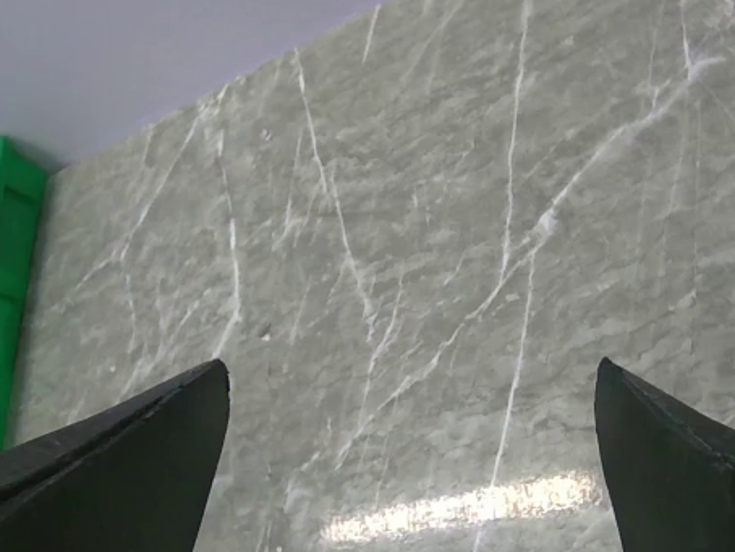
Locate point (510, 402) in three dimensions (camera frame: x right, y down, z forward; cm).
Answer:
(8.7, 7.7, 37.9)

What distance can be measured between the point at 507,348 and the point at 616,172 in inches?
5.23

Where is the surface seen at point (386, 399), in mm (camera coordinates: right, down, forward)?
(13, 83, 427)

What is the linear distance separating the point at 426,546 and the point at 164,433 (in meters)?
0.30

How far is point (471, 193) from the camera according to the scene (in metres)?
0.45

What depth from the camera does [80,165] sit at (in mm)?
757

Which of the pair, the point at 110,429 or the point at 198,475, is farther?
the point at 198,475

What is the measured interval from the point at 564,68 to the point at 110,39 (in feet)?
1.38

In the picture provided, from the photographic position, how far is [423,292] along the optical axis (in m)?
0.44

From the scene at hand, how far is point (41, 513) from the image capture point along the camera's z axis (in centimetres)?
8.3

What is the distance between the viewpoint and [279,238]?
0.54 m

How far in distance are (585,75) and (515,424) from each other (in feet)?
0.81

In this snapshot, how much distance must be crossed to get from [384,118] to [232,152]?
0.17 meters

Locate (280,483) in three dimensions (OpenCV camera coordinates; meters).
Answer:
(-0.060, 0.145, 0.449)

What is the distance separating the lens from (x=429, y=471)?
39.1 centimetres

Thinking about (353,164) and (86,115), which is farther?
(86,115)

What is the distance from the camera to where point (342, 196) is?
51.9 cm

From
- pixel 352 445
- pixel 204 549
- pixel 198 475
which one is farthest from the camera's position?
pixel 204 549

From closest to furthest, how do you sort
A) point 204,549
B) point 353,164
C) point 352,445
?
point 352,445, point 204,549, point 353,164

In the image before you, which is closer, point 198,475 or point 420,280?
point 198,475

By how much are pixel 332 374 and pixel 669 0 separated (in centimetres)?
34.9

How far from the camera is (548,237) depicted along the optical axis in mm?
407

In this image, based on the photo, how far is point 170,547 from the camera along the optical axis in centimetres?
12.1
